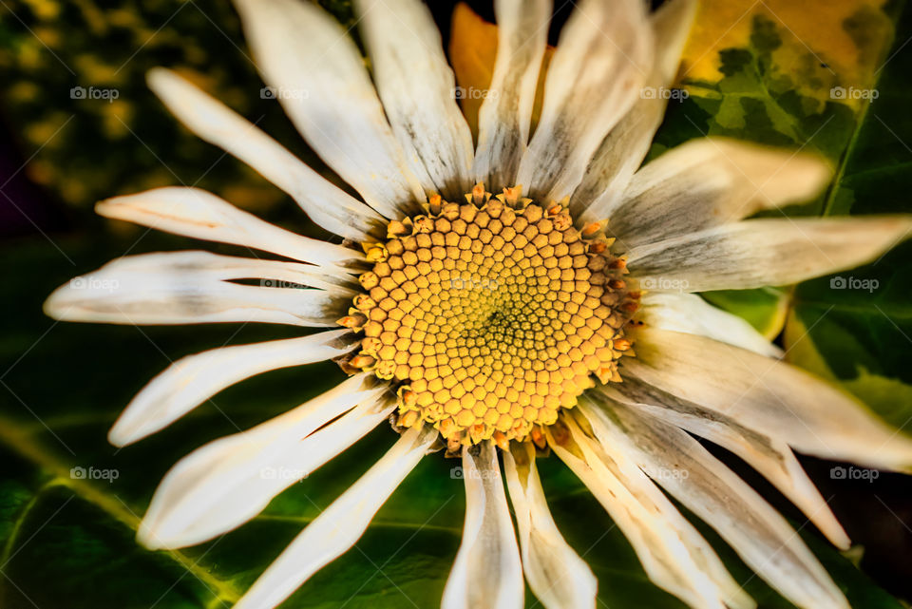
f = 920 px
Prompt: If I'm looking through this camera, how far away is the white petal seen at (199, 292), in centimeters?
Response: Seen from the camera, the white petal seen at (199, 292) lies at a depth of 6.1 centimeters.

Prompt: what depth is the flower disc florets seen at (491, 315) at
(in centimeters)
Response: In this image, the depth of the flower disc florets seen at (491, 315) is roughly 7.1 centimeters.

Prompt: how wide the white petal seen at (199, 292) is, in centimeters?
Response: The span of the white petal seen at (199, 292) from edge to edge is 0.5 centimeters.

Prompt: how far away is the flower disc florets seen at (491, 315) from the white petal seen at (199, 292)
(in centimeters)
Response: Between the white petal seen at (199, 292) and the flower disc florets seen at (491, 315), the distance is 2.2 centimeters.

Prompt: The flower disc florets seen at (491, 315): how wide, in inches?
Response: For the flower disc florets seen at (491, 315), the width is 0.8 inches.

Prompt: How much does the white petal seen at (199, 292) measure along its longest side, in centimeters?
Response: A ruler laid along the white petal seen at (199, 292) would read about 2.0 centimeters.

